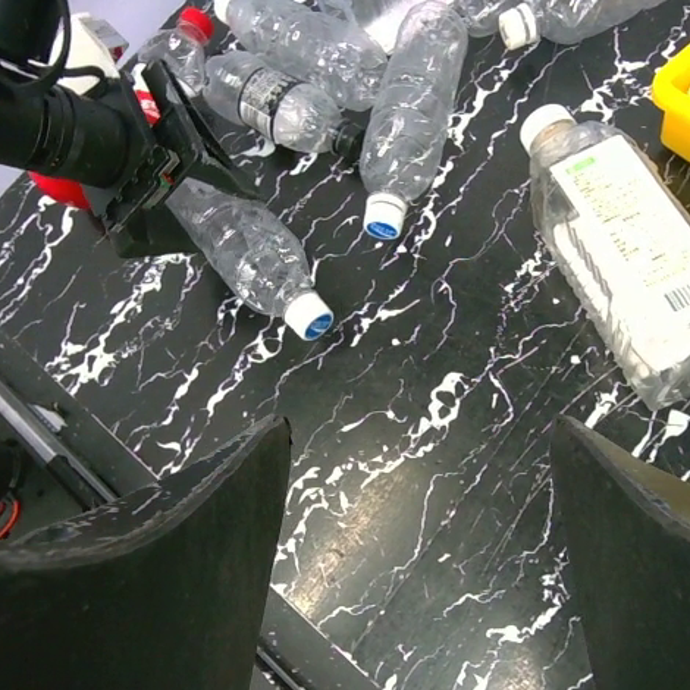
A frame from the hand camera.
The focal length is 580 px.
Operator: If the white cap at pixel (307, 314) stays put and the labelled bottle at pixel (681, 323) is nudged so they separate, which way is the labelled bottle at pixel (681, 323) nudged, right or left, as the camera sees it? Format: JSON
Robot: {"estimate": "right"}
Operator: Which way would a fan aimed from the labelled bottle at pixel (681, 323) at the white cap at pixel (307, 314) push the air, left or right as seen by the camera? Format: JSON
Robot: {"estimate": "left"}
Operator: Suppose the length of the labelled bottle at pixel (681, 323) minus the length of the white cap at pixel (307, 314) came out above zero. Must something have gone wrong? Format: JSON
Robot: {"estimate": "no"}
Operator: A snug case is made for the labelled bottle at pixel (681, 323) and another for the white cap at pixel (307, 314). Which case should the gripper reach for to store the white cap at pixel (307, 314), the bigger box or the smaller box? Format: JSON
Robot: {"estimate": "the smaller box"}
